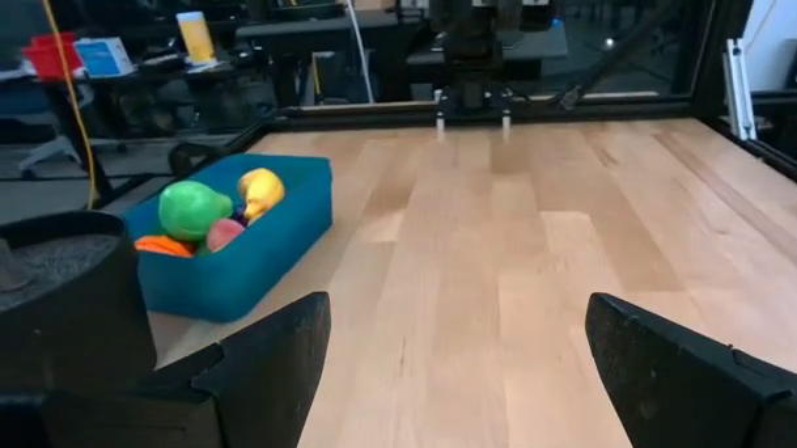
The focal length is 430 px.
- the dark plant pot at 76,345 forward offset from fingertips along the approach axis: 10.7 centimetres
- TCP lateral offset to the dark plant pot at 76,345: left 20.8 centimetres
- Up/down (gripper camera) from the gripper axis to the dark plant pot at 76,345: down
